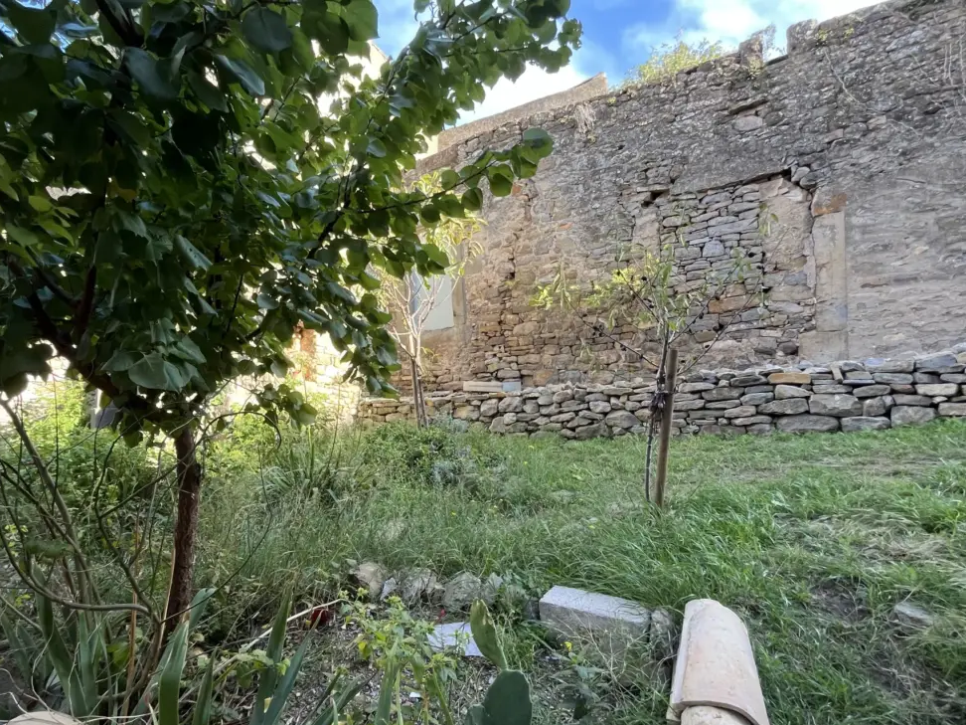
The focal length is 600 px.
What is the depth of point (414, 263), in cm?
188.3
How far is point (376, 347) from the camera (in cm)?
201.0
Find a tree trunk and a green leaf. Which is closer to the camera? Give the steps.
Tree trunk: pixel (185, 528), depth ≈ 214.7 cm
Green leaf: pixel (172, 684), depth ≈ 160.9 cm
Compare the depths: 160.9 < 214.7
Answer: green leaf
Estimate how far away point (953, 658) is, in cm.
215.0
